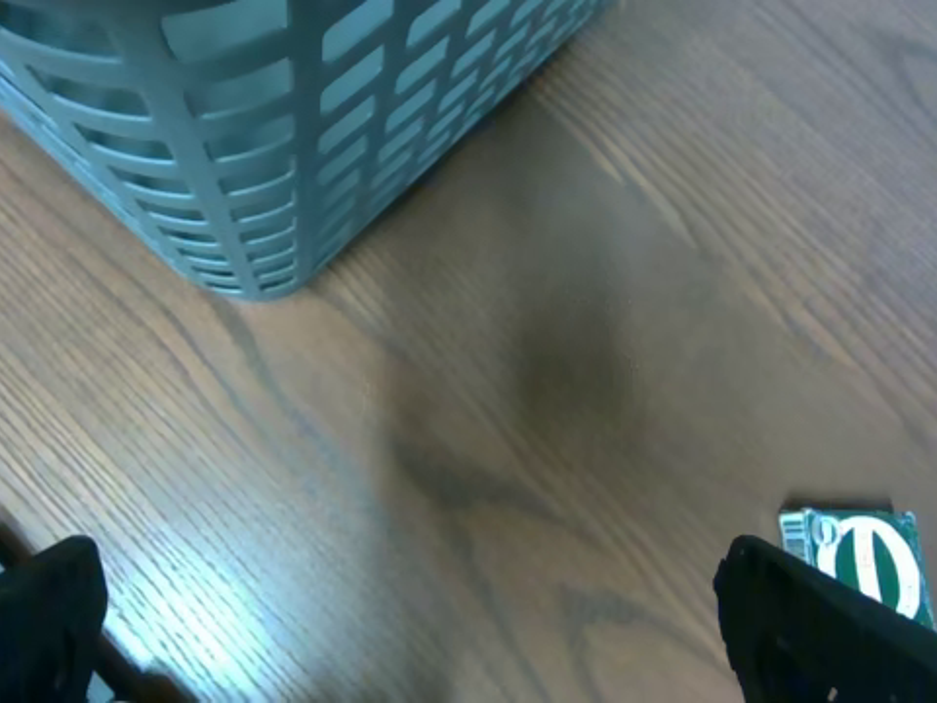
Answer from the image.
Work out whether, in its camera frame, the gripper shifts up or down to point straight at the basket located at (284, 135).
up
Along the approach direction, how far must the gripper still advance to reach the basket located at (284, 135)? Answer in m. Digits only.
0.114
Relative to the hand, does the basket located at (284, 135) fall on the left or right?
left
